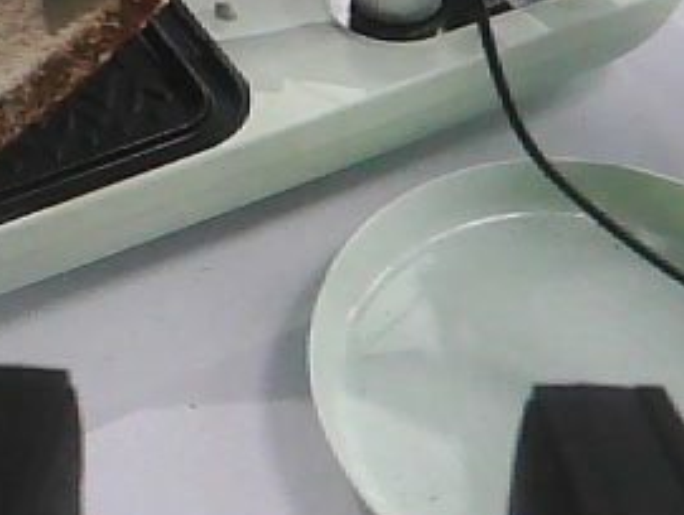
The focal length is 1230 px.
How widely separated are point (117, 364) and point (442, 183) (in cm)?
13.4

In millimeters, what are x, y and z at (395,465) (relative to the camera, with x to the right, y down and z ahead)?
(16, 65, 395)

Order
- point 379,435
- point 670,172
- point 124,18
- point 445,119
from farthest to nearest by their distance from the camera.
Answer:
point 670,172
point 445,119
point 379,435
point 124,18

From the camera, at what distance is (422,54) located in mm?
446

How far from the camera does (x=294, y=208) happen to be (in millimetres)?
472

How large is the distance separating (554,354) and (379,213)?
77 mm

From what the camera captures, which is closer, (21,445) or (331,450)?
(21,445)

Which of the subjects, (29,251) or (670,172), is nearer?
(29,251)

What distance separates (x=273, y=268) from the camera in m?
0.452

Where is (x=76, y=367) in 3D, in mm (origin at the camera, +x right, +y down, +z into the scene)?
(-90, 37, 419)

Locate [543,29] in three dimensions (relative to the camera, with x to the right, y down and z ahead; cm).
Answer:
(7.5, -8.5, 46.0)

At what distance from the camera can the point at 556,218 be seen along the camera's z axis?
46.9 centimetres

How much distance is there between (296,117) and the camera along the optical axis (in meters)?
0.420

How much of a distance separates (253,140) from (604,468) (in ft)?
1.049

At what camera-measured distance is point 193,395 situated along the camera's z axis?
0.414 metres

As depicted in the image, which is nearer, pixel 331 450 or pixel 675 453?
pixel 675 453

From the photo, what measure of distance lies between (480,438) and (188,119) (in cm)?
14.2

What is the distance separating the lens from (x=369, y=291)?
43.8cm

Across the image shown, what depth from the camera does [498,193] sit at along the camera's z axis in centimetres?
46.4

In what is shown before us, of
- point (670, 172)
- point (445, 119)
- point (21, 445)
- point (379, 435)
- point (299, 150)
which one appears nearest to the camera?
point (21, 445)

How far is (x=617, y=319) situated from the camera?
439 millimetres

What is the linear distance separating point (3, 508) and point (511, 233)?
14.99 inches
